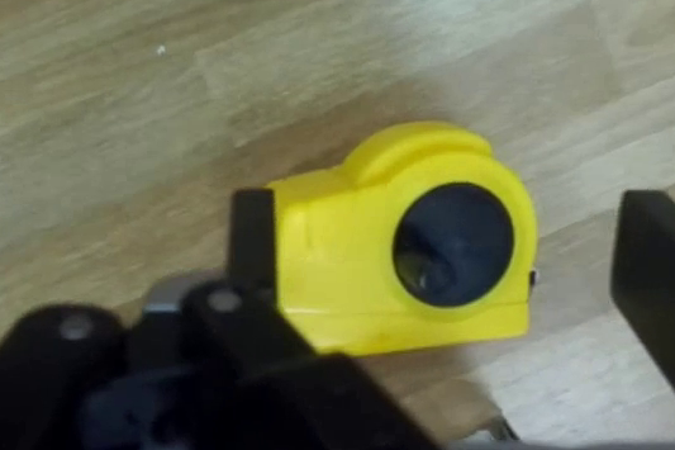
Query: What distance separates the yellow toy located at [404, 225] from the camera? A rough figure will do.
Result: about 19 centimetres
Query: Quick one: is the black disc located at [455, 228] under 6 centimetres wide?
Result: yes
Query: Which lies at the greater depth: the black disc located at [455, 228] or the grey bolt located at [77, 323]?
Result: the black disc
